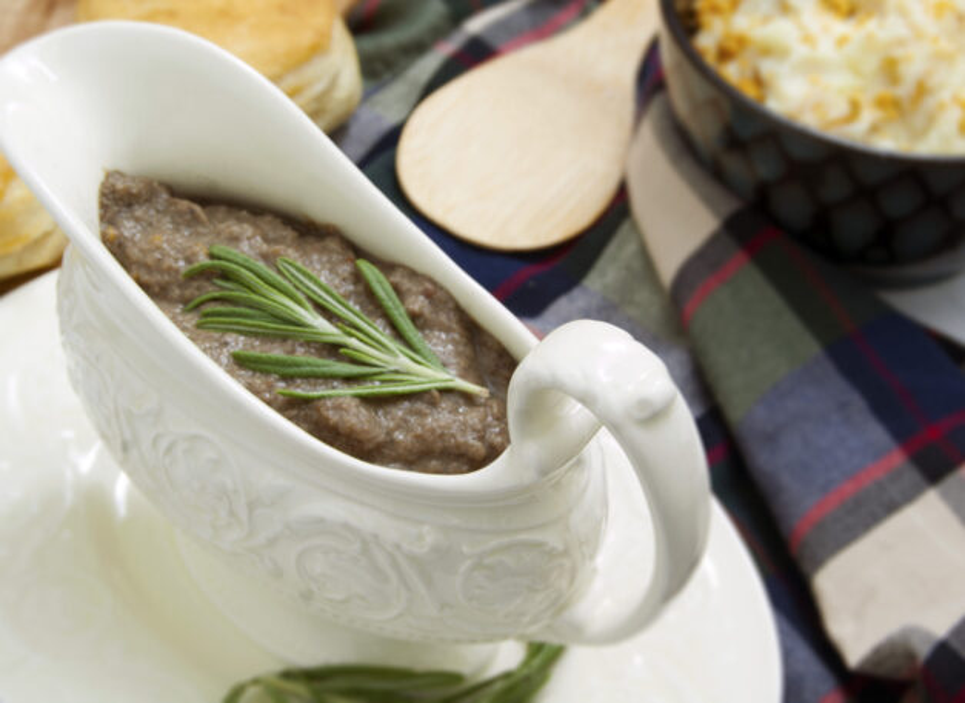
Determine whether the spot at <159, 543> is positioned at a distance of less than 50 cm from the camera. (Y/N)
Y.
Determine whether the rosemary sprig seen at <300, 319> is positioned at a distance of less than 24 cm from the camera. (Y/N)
N.
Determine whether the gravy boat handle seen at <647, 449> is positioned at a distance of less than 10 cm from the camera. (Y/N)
N.
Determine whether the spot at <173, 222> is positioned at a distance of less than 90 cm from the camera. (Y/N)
Y.
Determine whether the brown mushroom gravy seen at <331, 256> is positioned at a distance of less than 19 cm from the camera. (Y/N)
N.
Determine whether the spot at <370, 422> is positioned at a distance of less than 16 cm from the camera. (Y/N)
N.
